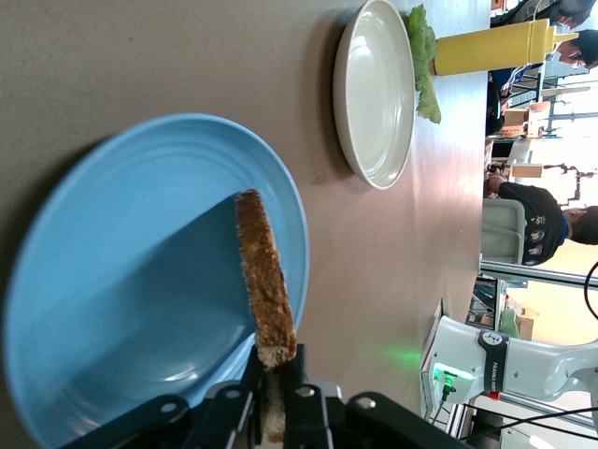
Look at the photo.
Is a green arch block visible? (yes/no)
No.
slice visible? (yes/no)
Yes.
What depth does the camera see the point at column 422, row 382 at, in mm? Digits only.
771
